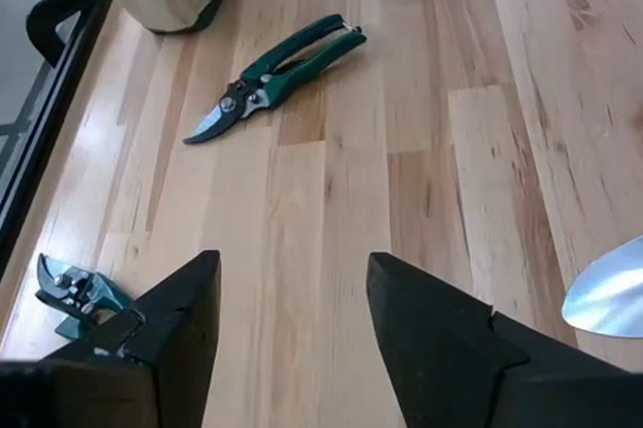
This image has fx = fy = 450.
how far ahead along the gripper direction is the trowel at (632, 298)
around 0.097 metres
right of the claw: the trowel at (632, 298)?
yes
